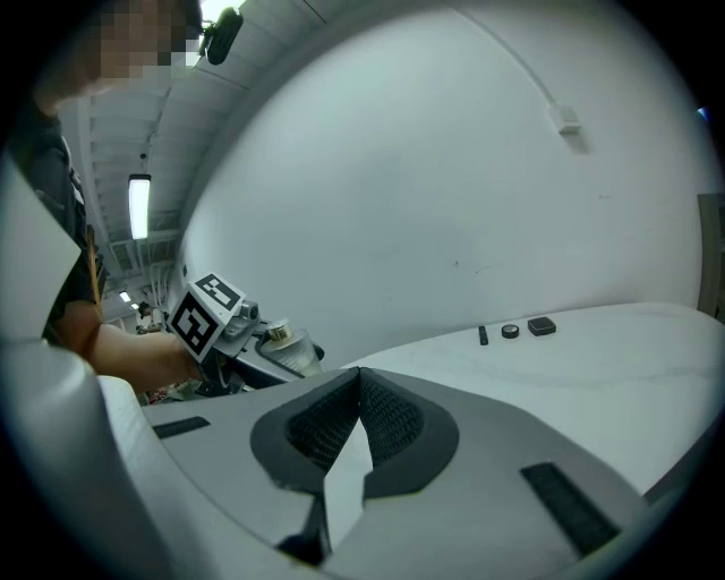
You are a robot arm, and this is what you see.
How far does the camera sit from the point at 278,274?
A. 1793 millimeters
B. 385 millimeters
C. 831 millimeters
C
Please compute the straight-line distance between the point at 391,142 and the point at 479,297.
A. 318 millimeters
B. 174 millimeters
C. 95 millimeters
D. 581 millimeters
D
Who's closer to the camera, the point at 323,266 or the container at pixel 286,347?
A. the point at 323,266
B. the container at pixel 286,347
B
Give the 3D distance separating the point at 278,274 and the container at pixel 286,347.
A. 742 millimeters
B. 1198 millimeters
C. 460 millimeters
A
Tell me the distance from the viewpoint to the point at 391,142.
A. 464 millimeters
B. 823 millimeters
A
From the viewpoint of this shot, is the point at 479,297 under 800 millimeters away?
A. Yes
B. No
A
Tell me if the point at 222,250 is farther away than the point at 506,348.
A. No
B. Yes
B
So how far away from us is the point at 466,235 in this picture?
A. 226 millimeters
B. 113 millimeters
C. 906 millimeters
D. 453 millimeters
D
